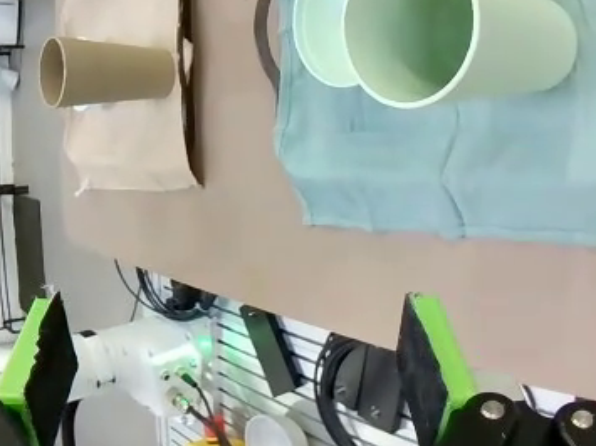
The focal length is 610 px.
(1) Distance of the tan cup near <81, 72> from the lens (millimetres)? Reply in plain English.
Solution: The depth of the tan cup near <81, 72> is 685 mm.
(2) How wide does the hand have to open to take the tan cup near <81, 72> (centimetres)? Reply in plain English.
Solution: The real-world width of the tan cup near <81, 72> is close to 7.2 cm.
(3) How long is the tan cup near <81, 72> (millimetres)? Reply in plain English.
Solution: Judging from the image, the tan cup near <81, 72> is about 169 mm long.
